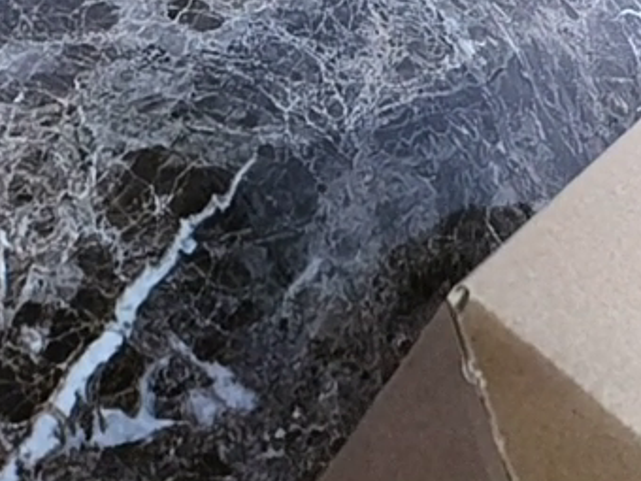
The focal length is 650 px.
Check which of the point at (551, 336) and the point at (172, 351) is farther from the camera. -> point at (172, 351)
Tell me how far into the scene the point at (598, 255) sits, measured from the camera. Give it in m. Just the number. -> 0.109
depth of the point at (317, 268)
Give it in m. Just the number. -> 0.190
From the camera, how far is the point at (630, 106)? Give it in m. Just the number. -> 0.360
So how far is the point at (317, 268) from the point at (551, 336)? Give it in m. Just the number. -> 0.103
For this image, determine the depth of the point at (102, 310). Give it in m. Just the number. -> 0.151
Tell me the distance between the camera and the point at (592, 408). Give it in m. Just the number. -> 0.086
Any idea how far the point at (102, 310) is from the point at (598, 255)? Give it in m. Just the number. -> 0.112
